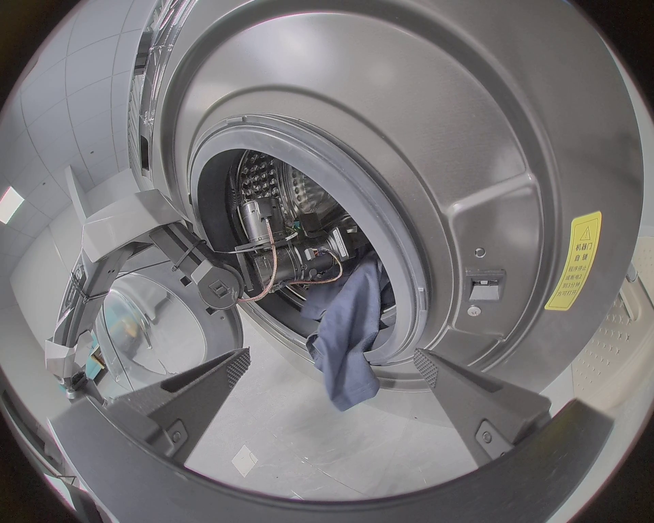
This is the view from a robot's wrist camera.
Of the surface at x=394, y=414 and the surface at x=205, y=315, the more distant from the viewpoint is the surface at x=394, y=414.
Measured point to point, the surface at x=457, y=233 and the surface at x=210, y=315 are 400 mm apart.
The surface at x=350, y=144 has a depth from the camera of 78 mm.
